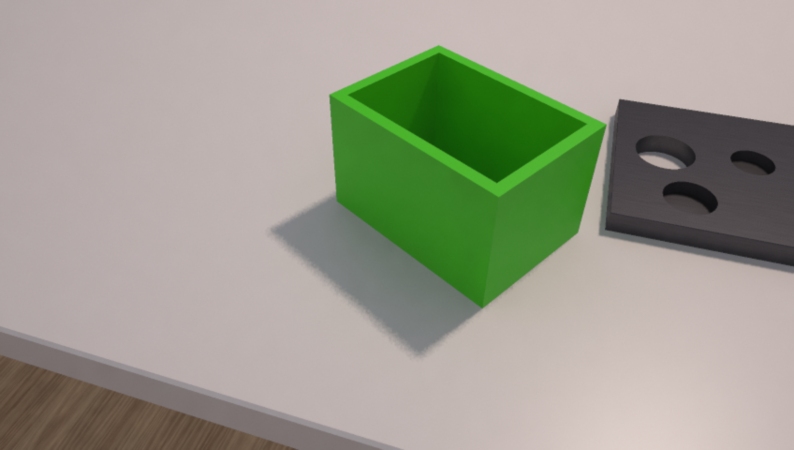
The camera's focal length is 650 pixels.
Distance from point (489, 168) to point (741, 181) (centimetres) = 16.6
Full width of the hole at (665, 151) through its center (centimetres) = 4.0
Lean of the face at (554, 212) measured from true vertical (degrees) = 0
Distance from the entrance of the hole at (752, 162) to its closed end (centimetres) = 0.8
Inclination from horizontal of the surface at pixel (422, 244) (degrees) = 90
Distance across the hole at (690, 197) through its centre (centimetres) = 3.4
